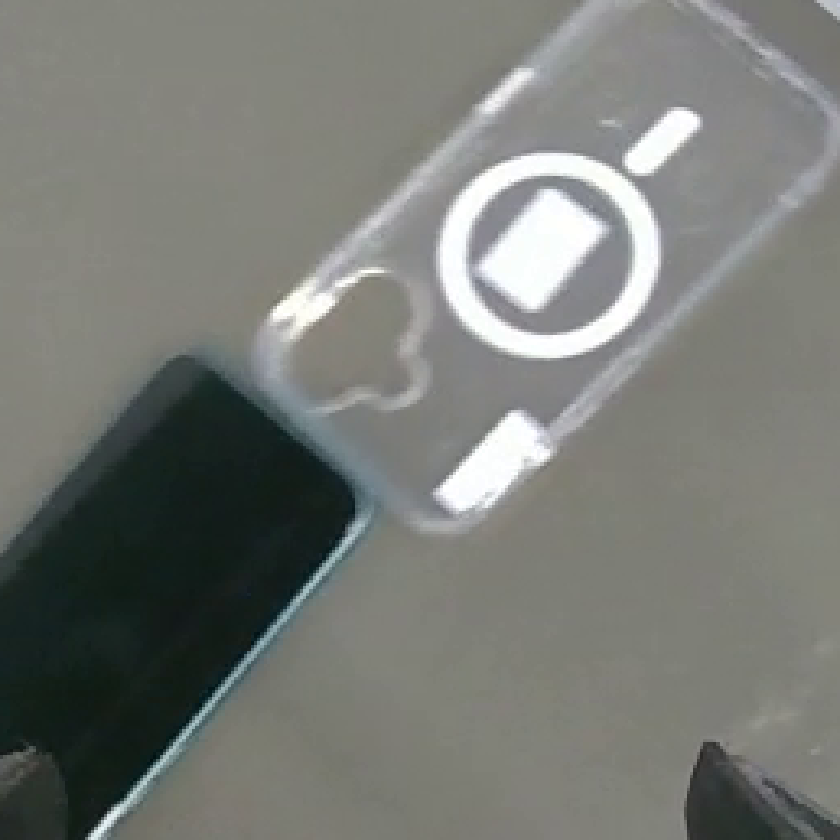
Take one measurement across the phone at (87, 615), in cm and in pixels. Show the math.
True size ≈ 7.1 cm
Opposite edges: (7, 547), (205, 715)
Apparent size = √((205 - 7)² + (715 - 547)²) = 260 px
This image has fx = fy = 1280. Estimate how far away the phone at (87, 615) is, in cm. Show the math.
Distance = focal length × true size / apparent size = 1280 × 7.1 / 260 = 35.0 cm
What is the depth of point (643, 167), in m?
0.34
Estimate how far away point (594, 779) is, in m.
0.32
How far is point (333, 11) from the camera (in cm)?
35.4
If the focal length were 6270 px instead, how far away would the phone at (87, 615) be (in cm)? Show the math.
Distance = focal length × true size / apparent size = 6270 × 7.1 / 260 = 171.2 cm
